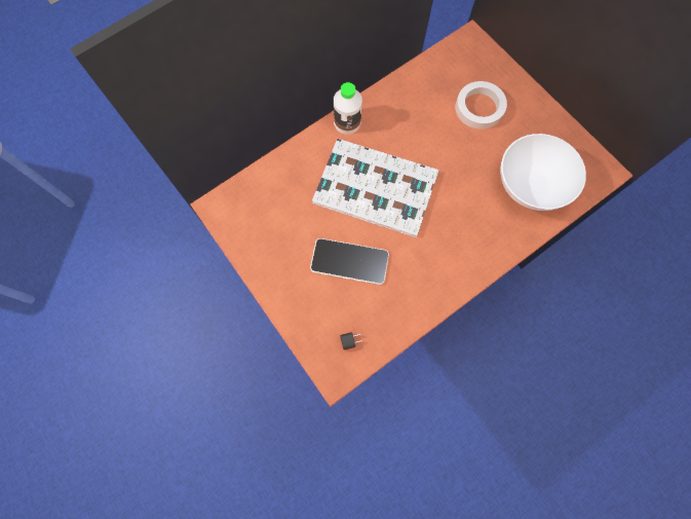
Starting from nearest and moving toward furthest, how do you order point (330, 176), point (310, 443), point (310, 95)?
point (330, 176) → point (310, 95) → point (310, 443)

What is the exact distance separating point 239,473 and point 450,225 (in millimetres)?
1087

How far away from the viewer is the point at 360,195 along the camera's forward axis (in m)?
1.075

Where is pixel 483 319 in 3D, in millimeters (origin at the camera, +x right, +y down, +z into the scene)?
(473, 204, 1761)

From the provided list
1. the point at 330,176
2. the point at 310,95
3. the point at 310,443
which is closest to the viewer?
the point at 330,176

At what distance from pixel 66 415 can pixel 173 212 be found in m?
0.782

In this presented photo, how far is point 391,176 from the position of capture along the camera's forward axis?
1087 millimetres

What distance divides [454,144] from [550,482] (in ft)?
3.746

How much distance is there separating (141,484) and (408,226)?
1.241m

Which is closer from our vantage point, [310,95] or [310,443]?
[310,95]

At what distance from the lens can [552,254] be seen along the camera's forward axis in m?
1.827

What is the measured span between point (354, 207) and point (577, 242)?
1120mm

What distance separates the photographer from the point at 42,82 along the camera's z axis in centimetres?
202.7

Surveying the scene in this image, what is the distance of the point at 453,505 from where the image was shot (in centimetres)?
160.0

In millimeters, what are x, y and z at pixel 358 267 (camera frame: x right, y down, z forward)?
(27, 16, 1037)

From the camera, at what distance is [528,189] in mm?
1091

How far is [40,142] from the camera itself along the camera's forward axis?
1950 mm

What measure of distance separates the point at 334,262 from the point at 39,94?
1.717m

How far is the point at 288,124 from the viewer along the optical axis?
1.377 meters

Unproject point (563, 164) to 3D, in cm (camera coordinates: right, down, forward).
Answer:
(45.9, -20.0, 108.0)

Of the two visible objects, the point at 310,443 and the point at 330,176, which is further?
the point at 310,443

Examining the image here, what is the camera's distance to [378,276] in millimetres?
1032
